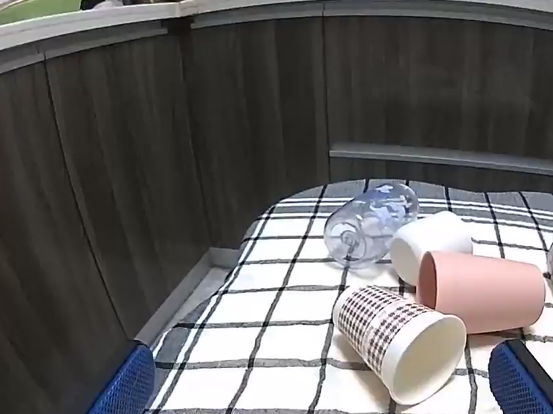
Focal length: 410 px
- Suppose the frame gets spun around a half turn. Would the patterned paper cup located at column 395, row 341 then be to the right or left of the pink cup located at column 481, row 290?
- Right.
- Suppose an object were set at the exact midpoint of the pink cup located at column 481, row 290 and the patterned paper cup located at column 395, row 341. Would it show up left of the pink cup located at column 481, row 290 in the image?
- Yes.
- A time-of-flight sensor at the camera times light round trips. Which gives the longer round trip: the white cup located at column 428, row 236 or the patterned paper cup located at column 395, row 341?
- The white cup.
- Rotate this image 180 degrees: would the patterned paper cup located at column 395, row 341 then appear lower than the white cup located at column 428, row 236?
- No.
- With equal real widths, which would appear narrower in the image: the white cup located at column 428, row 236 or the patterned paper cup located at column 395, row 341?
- The white cup.
